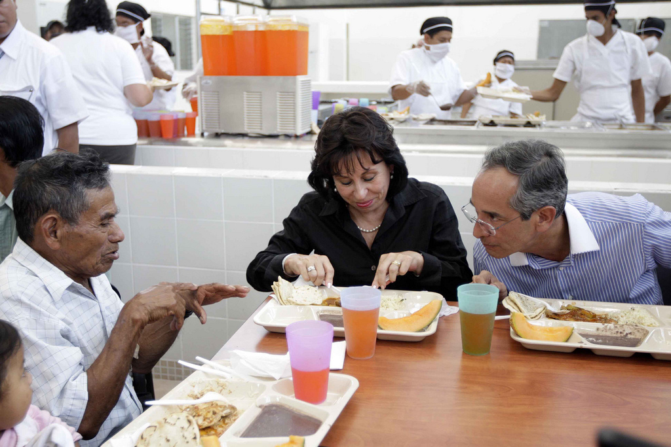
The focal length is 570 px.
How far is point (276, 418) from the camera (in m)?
1.017
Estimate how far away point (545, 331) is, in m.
1.326
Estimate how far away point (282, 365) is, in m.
1.229
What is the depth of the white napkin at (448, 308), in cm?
156.2
